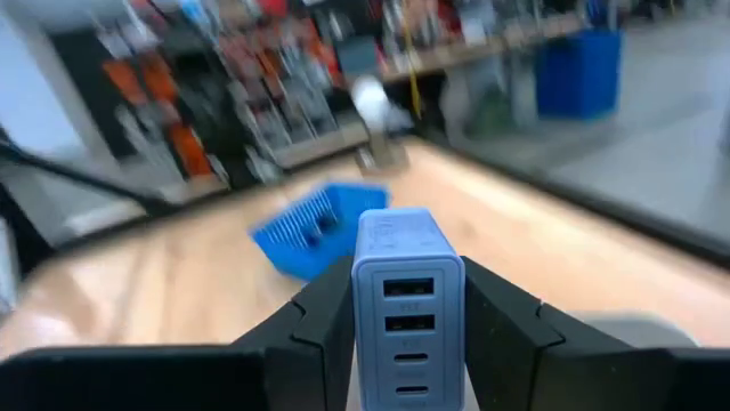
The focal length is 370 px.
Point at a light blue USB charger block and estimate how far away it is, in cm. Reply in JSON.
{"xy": [408, 303], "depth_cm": 8.5}
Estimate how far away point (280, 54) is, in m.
2.057
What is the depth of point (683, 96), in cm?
271.7
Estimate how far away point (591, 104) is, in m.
2.681
